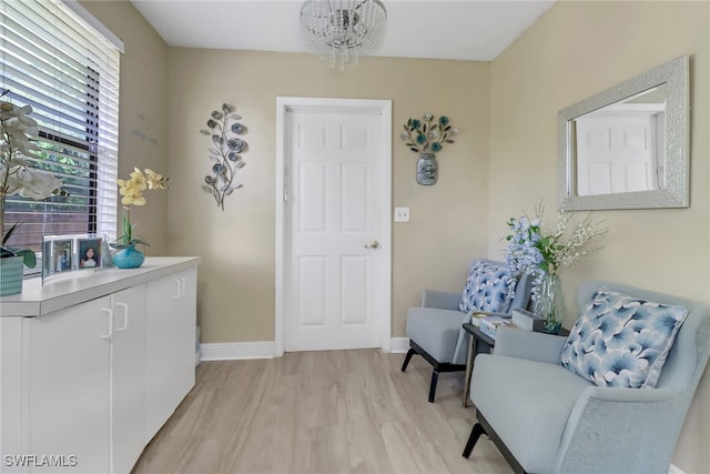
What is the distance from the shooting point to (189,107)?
267 cm

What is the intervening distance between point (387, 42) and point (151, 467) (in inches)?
118

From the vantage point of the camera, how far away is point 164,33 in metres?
2.48

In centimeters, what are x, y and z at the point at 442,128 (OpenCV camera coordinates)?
(74, -92, 285)

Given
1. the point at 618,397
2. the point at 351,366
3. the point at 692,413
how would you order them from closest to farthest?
the point at 618,397 < the point at 692,413 < the point at 351,366

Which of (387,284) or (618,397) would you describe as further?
(387,284)

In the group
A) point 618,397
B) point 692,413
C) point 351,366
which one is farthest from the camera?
point 351,366

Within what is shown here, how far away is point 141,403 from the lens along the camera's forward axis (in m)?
1.48

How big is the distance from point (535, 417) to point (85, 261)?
75.0 inches

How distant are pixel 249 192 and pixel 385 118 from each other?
129 centimetres

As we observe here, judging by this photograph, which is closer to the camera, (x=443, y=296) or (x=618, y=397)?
(x=618, y=397)

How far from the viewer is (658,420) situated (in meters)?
1.15

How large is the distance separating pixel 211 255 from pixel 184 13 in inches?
67.3

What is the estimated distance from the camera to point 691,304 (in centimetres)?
125

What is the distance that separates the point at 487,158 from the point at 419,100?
30.4 inches

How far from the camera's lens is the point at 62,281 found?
122cm

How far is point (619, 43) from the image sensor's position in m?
1.65

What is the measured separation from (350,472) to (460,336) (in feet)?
3.24

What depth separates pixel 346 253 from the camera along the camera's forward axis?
2.89 metres

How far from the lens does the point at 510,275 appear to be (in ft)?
7.18

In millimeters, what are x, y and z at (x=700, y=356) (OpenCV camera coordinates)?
(1231, 427, 1196)

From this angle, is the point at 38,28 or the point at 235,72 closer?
the point at 38,28

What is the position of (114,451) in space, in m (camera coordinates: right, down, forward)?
(-0.91, 0.81, 1.27)
